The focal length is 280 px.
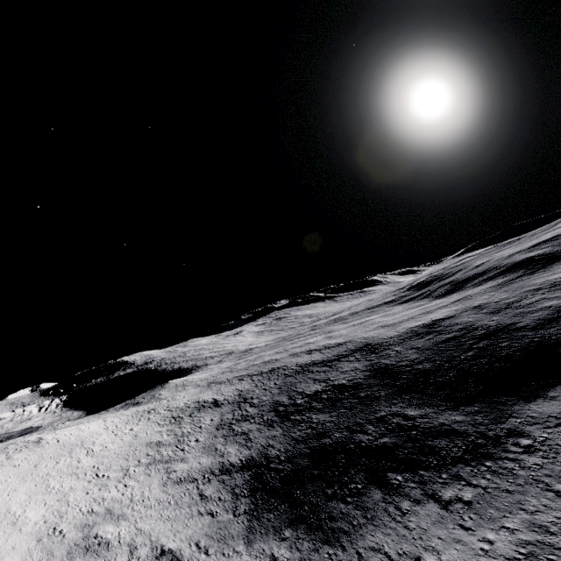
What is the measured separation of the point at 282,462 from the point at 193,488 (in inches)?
516

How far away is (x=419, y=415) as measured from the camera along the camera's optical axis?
38656 mm

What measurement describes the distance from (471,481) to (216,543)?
27166 mm

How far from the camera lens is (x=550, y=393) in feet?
103

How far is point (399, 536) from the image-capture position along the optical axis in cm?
2378

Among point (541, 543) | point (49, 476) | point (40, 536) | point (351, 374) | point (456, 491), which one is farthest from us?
point (351, 374)

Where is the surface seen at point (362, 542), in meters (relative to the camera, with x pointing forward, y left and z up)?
(24.89, -7.27, -23.22)

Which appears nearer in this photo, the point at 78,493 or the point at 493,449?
the point at 493,449

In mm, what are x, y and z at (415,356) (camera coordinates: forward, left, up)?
(56438, -27072, -15256)

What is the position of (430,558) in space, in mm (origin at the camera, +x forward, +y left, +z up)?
(20828, -11163, -20665)

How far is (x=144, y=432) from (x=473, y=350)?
66.8 m

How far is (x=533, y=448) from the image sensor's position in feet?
84.5

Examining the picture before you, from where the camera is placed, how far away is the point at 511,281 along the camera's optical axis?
79.1 metres

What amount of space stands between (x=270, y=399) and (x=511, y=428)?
44.7 metres

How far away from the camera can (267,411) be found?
57.8m

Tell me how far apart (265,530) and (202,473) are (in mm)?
15806

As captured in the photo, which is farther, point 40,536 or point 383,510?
point 40,536

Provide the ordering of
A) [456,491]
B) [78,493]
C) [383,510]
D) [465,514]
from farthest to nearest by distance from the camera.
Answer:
[78,493] → [383,510] → [456,491] → [465,514]

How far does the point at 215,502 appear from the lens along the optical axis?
36.7 metres

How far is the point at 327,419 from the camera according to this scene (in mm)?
47406

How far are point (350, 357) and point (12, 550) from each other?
64462 millimetres

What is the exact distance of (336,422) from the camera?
4566cm

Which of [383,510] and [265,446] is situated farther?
[265,446]
